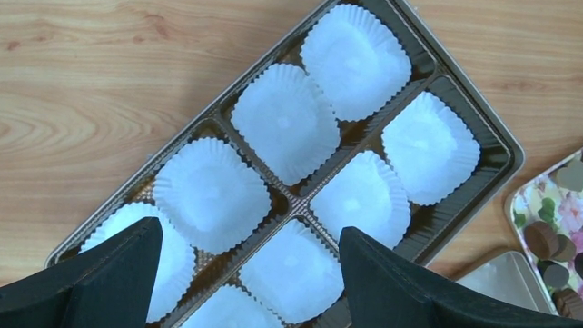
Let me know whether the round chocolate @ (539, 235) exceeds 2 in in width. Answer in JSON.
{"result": false}
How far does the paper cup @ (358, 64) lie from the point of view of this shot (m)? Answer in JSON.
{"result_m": 0.331}
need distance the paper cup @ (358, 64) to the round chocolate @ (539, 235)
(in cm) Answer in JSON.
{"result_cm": 22.5}
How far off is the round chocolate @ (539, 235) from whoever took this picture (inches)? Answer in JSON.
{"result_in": 13.8}
